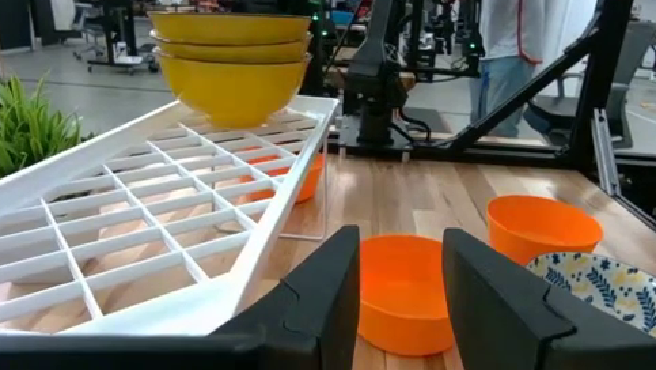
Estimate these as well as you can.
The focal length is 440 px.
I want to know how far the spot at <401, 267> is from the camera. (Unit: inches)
Approximately 16.4 in
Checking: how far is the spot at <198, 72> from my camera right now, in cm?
Approximately 32.3 cm
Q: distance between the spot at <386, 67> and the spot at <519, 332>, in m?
Approximately 0.664 m
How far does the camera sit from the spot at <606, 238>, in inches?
Approximately 19.7 in
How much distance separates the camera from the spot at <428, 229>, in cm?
Approximately 49.5 cm
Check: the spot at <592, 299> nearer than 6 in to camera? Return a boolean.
False
